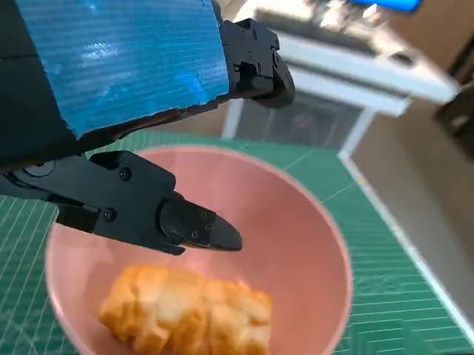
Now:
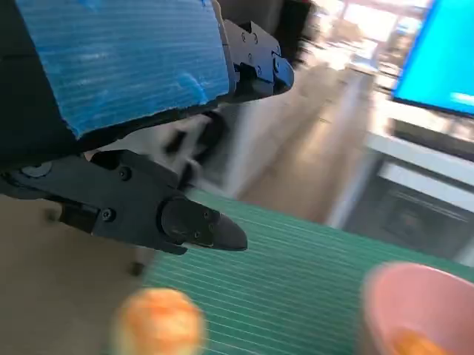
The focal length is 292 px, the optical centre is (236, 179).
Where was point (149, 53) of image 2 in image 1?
on the gripper
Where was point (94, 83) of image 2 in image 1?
on the gripper
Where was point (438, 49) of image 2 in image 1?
out of view
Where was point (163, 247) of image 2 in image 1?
on the gripper
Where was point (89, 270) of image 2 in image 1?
out of view
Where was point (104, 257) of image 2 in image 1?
out of view
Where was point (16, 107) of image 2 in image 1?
on the gripper
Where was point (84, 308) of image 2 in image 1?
out of view
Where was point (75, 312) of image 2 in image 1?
out of view
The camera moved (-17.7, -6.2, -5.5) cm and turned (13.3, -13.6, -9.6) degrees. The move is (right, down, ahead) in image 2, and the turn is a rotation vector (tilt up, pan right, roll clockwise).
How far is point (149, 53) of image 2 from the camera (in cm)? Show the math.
Same point in image 1: it moves with the camera, so can't triangulate
Depth by eye ≈ 6.0 cm
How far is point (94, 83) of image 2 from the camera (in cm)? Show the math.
Same point in image 1: it moves with the camera, so can't triangulate
Depth by eye ≈ 5.3 cm
